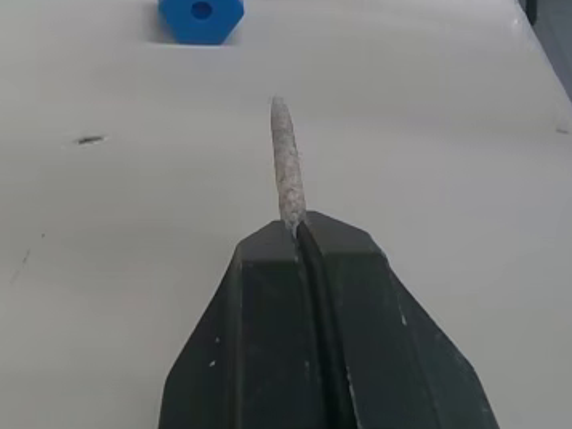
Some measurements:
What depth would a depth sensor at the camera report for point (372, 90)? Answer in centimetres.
22.6 cm.
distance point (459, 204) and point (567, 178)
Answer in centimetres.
4.1 cm.
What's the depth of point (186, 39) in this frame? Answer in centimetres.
23.3 cm.
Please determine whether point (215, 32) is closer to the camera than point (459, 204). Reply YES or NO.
NO.
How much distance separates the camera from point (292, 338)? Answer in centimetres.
6.6 cm.
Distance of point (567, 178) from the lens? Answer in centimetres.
20.4 cm.
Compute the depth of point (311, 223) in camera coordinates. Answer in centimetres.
8.8 cm.
